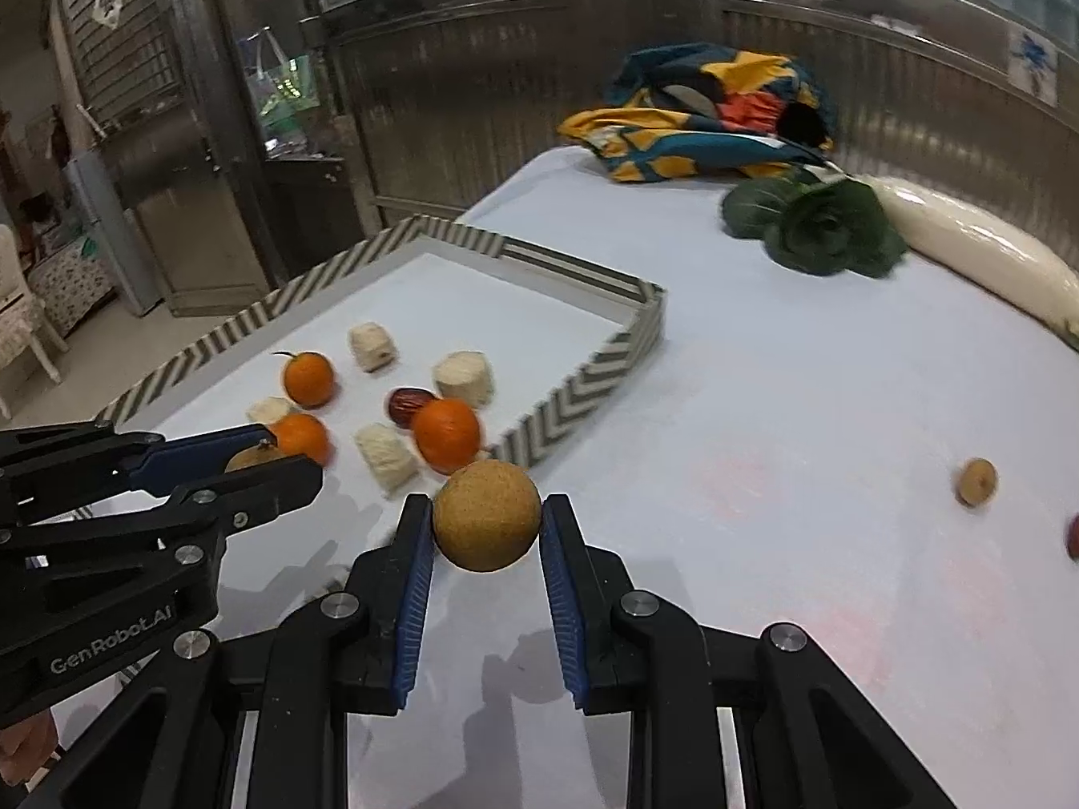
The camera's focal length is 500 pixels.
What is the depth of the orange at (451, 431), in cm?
22.7
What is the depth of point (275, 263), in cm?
191.7
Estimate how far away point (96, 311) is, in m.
2.65
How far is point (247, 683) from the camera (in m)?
0.06
